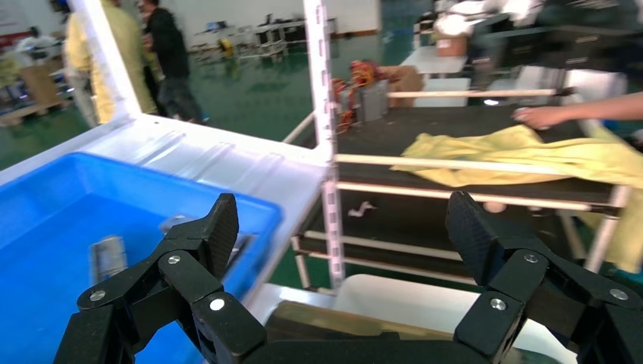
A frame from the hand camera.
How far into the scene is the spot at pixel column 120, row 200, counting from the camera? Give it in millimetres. That's 523 millimetres.
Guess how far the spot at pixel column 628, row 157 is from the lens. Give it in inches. 33.2 inches.
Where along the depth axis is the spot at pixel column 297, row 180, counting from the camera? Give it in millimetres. Looks like 584 millimetres.
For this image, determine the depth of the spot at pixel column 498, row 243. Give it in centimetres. About 11.6 centimetres.
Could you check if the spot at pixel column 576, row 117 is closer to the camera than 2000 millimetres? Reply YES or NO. YES
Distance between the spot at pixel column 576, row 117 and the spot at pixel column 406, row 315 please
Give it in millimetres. Just about 1027 millimetres.
